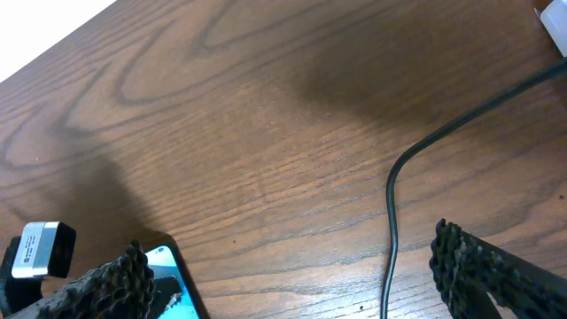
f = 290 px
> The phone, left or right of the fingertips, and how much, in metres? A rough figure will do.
0.09 left
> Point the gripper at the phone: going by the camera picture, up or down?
down
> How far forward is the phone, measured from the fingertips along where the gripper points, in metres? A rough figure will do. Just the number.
0.10
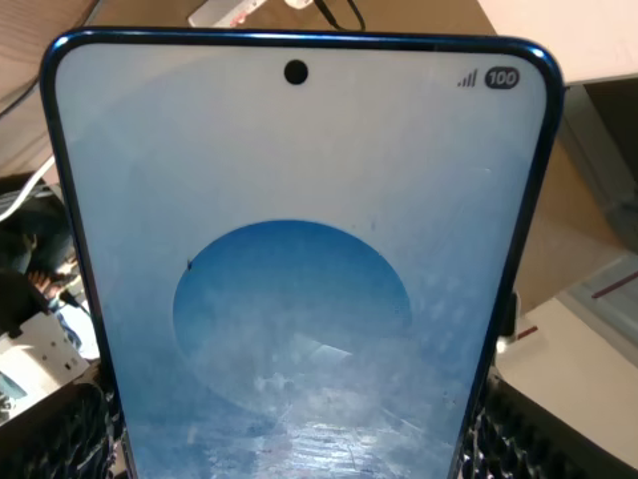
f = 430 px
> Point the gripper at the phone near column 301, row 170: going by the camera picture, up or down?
up
